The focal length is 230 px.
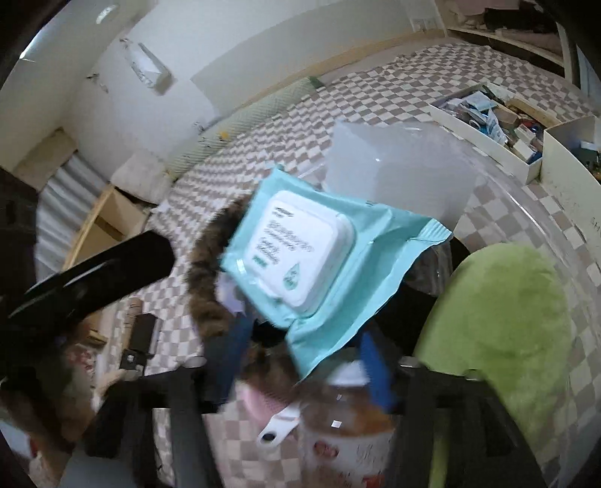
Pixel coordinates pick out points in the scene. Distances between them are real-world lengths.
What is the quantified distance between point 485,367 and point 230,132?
47.45 inches

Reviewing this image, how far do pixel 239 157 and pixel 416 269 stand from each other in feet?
2.836

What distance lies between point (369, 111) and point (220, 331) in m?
0.708

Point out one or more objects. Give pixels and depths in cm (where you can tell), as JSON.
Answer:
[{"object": "frosted lid", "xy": [398, 169], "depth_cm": 12.1}, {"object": "green plush", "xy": [503, 323]}]

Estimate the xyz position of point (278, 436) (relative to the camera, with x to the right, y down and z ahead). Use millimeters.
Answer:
(-16, 118, 120)

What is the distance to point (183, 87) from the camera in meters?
0.827

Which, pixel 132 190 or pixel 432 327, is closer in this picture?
pixel 432 327

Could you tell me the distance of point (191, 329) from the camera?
496mm

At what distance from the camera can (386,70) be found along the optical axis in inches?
26.55

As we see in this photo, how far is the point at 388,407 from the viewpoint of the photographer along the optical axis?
65 millimetres

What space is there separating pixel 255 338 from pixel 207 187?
85.3 centimetres

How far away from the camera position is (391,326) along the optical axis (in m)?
0.146

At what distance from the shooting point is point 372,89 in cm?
64.5

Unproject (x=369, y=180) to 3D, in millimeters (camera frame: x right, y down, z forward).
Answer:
(39, -45, 127)

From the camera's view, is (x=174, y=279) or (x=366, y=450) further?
(x=174, y=279)

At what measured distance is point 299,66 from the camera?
0.858 meters

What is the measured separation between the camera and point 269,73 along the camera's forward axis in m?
0.868

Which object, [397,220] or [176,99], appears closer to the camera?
[397,220]
